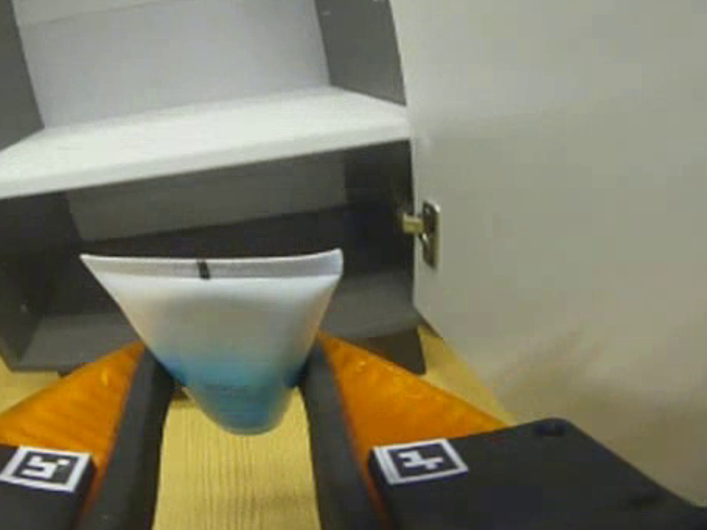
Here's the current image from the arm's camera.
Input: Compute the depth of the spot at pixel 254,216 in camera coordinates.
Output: 68.7 centimeters
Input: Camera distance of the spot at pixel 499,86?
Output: 26.6 centimeters
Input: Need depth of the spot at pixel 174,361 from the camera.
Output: 12.1 centimeters
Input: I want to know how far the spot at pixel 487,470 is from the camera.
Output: 8.3 centimeters
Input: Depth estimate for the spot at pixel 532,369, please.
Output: 32.9 centimeters
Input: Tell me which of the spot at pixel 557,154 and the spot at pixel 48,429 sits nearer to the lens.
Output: the spot at pixel 48,429
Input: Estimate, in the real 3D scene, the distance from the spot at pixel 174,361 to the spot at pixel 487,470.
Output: 8.0 centimeters
